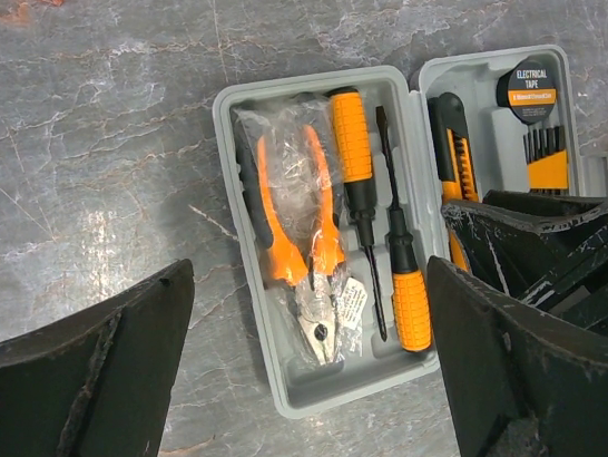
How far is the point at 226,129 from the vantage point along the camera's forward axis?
0.784 ft

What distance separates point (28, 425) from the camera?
0.215 ft

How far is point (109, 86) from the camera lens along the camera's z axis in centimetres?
24.4

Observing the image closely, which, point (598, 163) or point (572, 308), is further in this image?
point (598, 163)

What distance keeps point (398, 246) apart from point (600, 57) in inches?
9.30

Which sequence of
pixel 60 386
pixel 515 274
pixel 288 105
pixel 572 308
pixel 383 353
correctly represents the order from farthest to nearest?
pixel 383 353
pixel 288 105
pixel 515 274
pixel 572 308
pixel 60 386

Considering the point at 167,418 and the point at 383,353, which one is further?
the point at 383,353

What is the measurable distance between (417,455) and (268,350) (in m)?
0.154

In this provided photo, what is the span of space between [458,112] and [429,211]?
0.220ft

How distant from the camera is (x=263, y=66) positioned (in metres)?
0.265

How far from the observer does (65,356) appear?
0.247 feet

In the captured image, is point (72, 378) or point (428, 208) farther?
point (428, 208)

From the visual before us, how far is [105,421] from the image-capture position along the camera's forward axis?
0.089 m

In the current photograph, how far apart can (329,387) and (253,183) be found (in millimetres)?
139

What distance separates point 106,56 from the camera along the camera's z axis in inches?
9.52

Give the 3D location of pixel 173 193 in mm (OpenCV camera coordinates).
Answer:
(-77, -21, 259)

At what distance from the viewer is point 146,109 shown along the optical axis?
0.821ft

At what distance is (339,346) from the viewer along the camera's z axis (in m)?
0.278

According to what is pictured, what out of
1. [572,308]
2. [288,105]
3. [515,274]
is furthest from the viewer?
[288,105]

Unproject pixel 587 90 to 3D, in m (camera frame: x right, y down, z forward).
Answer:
(0.224, -0.109, 0.333)

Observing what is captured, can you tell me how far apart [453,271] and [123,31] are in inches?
8.75

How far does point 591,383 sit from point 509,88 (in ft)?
0.913

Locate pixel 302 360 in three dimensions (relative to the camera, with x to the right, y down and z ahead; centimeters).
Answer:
(-0.1, 8.0, 26.9)
